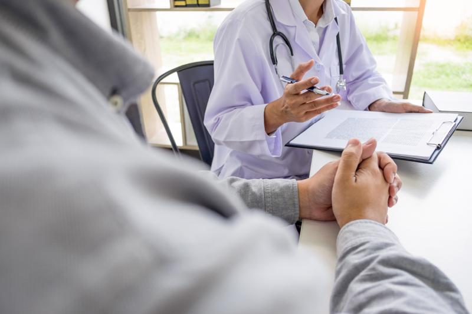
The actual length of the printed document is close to 36.1 centimeters.
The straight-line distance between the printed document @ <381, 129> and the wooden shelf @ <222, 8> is 102.8 centimeters.
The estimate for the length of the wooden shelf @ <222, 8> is 119.6 centimeters.
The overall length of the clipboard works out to 33.8 centimeters.
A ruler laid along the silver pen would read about 11.4 centimeters.
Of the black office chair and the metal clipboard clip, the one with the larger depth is the black office chair.
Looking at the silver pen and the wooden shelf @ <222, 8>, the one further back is the wooden shelf.
